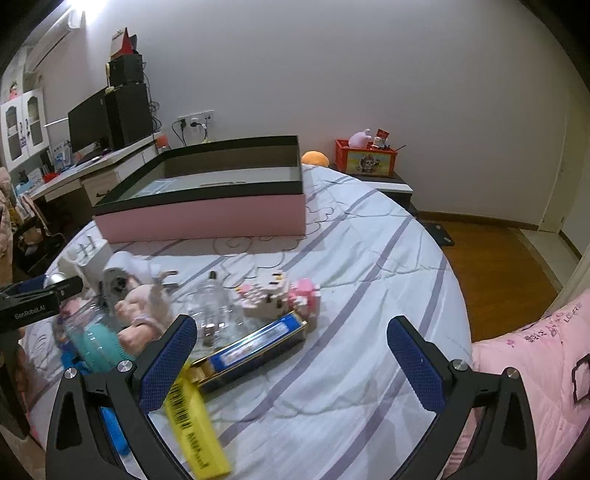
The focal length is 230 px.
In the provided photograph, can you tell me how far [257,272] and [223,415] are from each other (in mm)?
121

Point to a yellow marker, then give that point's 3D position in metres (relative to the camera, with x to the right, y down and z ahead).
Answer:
(191,425), at (-0.054, 0.093, 0.088)

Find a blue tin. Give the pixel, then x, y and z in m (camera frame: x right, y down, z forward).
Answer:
[254,347], at (-0.021, 0.055, 0.124)

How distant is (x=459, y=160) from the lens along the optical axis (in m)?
1.235

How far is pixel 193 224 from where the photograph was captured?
0.228m

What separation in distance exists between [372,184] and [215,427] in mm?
1170

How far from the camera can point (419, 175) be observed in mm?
1352

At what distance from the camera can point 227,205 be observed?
215 millimetres

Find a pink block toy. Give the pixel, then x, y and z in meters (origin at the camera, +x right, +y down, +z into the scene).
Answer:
[279,295], at (-0.007, 0.026, 0.141)

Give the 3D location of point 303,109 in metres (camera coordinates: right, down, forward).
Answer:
(0.076, -0.831, 1.125)

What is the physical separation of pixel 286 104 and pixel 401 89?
2.356 feet

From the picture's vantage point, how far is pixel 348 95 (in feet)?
3.469

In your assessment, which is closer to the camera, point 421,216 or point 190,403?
point 190,403

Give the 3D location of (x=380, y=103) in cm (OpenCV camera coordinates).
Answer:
(53.9, -89.6, 106.8)

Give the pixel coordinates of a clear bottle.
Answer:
(214, 306)

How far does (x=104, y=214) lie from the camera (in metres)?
0.215

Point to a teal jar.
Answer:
(96, 340)

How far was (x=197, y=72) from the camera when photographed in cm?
93.9

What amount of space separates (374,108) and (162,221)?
1.364m

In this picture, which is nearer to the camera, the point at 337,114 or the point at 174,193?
the point at 174,193

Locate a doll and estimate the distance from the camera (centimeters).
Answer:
(144, 309), 11.9 centimeters

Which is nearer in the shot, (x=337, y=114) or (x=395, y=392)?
(x=395, y=392)

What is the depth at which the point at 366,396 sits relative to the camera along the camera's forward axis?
109 millimetres
